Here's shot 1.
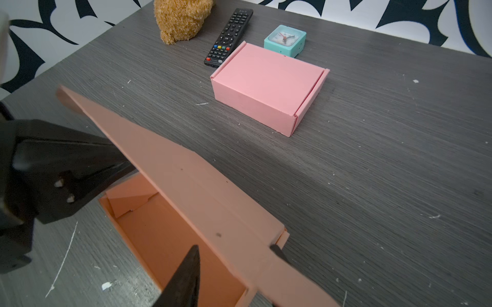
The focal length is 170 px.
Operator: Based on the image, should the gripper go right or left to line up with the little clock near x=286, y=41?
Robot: right
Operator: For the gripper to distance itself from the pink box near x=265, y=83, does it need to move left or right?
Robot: left
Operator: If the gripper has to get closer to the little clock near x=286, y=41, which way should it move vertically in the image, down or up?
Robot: up
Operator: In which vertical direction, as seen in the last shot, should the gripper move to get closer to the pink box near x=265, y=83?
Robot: up
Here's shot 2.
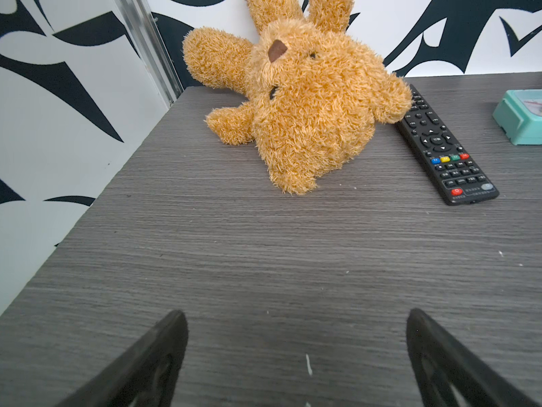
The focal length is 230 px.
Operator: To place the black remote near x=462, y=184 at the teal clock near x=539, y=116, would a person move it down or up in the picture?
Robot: up
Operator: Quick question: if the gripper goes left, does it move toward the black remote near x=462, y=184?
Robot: no
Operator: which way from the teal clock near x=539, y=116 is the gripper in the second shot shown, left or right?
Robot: left
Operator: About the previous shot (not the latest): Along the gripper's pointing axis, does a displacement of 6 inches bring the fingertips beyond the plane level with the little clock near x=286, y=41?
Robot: no
